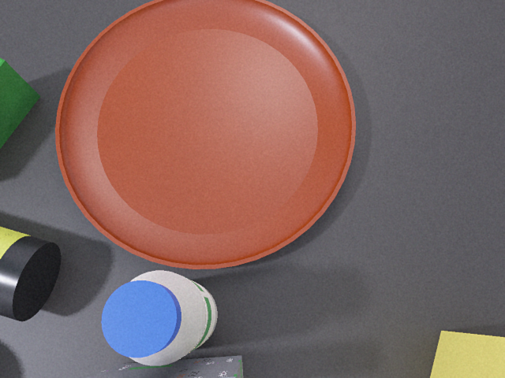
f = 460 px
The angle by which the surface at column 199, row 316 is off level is 70 deg.
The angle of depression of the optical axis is 75 deg.
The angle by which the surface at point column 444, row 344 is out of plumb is 0 deg.
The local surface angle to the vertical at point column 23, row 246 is 44 deg.
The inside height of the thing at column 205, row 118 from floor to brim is 13 millimeters.
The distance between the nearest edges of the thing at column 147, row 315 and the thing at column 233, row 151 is 7 millimeters.
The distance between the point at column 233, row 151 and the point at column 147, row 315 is 162 millimeters.
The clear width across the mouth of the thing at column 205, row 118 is 201 millimeters.
